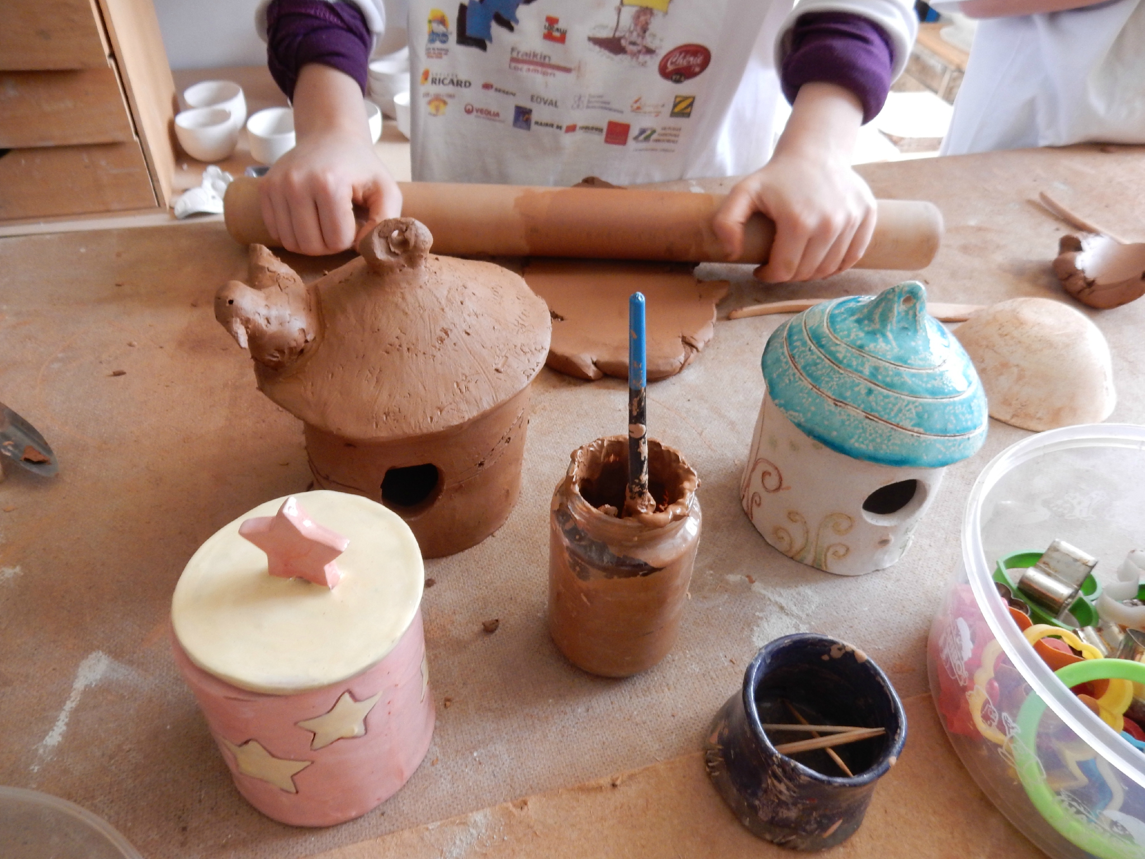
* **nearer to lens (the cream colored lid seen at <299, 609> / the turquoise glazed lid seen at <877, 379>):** the cream colored lid
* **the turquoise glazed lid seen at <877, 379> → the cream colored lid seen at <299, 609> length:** 29.5 cm
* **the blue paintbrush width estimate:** 0.7 cm
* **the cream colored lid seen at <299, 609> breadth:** 10.2 cm
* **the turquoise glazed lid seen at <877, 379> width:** 11.8 cm
